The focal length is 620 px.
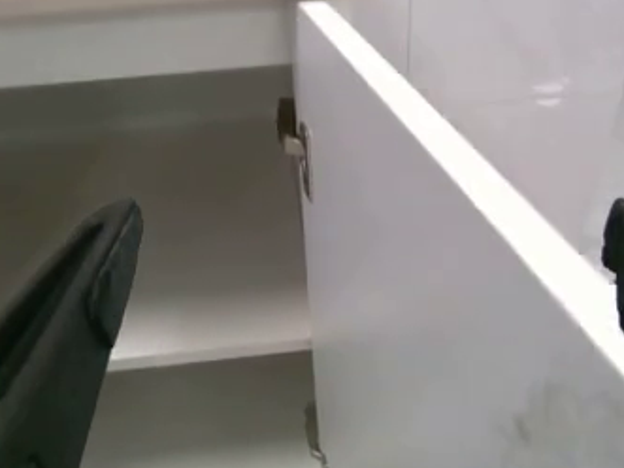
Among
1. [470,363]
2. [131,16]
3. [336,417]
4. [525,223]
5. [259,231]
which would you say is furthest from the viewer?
[259,231]

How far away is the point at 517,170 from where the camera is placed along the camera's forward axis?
1.16 meters

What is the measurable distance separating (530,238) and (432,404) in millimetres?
130

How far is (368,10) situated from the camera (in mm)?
961

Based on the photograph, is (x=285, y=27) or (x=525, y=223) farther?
(x=285, y=27)

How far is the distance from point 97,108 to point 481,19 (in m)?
0.62

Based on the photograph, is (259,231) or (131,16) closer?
(131,16)

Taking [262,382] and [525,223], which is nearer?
[525,223]

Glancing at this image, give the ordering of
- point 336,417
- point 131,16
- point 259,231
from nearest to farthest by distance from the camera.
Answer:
point 131,16 < point 336,417 < point 259,231

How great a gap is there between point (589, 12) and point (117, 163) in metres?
0.79

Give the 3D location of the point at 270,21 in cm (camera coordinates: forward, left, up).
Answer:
(37.3, 2.6, 13.0)

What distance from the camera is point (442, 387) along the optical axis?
0.26 m

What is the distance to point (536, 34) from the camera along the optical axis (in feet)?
3.30

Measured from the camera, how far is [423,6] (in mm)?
966

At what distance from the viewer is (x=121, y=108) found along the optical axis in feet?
2.95

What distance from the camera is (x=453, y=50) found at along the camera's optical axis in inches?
39.82

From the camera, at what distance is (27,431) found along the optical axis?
7.5cm

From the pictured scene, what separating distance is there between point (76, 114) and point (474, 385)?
0.81m

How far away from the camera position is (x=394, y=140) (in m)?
0.25

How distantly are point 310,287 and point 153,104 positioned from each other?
49.5cm

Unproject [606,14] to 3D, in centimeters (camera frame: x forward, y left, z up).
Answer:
(99.3, -48.9, 36.7)

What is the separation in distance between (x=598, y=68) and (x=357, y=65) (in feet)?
3.05

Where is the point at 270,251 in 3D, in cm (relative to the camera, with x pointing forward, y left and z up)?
(69.5, 4.8, -2.0)
